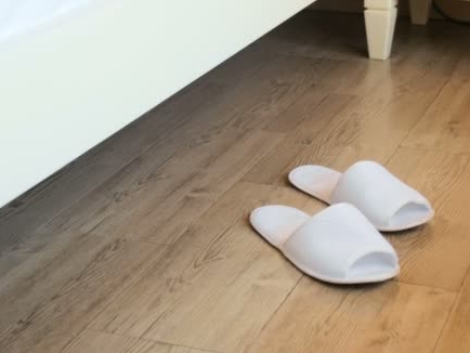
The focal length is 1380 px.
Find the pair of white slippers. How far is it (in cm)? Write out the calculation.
Pixel: (343, 222)
Endpoints: (257, 231), (432, 209)
Span in the image = sqrt((432 - 257)^2 + (231 - 209)^2) = 176 px
Actual span ≈ 29.2 cm
Depth = focal length * actual span / span in the image = 1380 * 29.2 / 176 = 229.0 cm
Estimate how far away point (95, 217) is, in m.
2.385
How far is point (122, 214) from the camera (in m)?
2.390
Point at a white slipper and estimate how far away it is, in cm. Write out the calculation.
Pixel: (328, 243)
Endpoints: (251, 217), (399, 266)
Span in the image = sqrt((399 - 251)^2 + (266 - 217)^2) = 156 px
Actual span ≈ 24.8 cm
Depth = focal length * actual span / span in the image = 1380 * 24.8 / 156 = 219.4 cm
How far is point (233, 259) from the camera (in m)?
2.247
